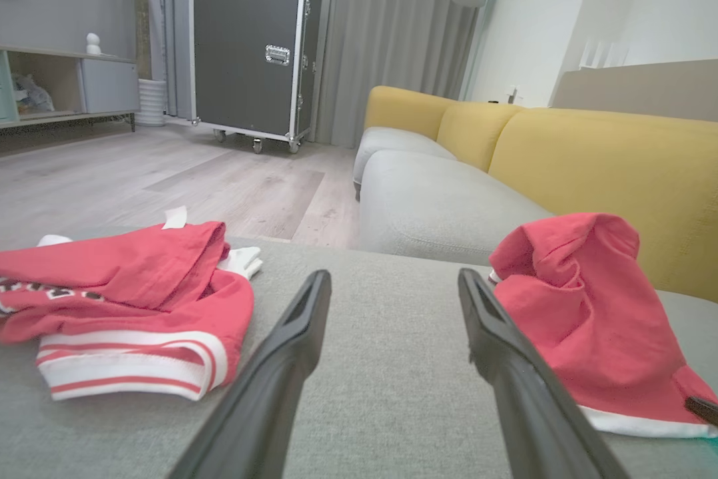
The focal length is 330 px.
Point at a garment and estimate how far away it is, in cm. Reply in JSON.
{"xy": [577, 296], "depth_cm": 24.8}
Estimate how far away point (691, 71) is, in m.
1.00
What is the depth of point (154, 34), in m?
2.73
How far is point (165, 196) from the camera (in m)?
1.42
